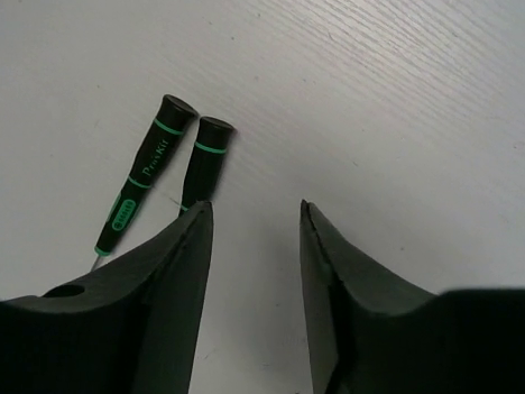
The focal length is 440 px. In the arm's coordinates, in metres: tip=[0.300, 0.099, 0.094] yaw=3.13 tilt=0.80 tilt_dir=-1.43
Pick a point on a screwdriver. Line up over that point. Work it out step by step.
Screwdriver: pixel (175, 116)
Going straight down, the gripper lands at: (285, 179)
Gap right in the image: about -0.054 m
Gap up in the image: about 0.032 m
Image right, in the arm's axes = (cos(yaw), sin(yaw)) = (cos(3.13), sin(3.13)) = (-1.000, 0.012)
Image up, in the arm's axes = (-sin(yaw), cos(yaw)) = (-0.012, -1.000)
Move = gap right * image right + gap up * image up = -0.054 * (-1.000, 0.012) + 0.032 * (-0.012, -1.000) = (0.054, -0.033) m
Goal = tip + move = (0.300, 0.099) + (0.054, -0.033) = (0.354, 0.066) m
Length of the move = sqrt(0.054^2 + (-0.033)^2) = 0.063 m
Lined up already (within 0.02 m)? 0.063 >= 0.02, so no
